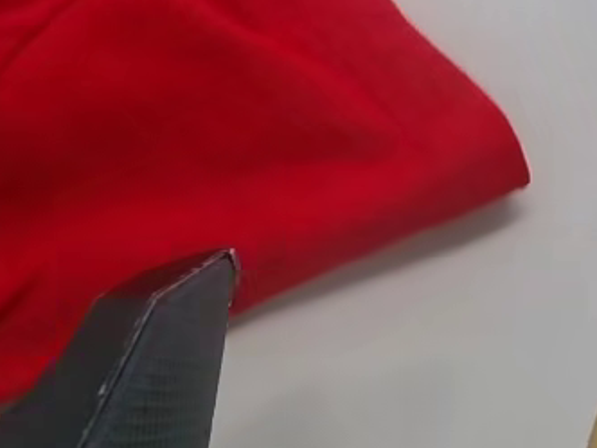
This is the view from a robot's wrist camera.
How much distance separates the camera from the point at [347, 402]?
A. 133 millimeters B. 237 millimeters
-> A
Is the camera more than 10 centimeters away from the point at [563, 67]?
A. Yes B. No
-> A
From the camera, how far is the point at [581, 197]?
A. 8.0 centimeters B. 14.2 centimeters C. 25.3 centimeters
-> B
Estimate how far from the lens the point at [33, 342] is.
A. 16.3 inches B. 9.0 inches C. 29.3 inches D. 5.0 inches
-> D
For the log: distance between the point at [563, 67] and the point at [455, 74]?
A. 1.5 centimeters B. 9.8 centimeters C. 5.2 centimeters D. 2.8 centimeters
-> D
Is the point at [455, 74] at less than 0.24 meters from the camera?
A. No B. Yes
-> B
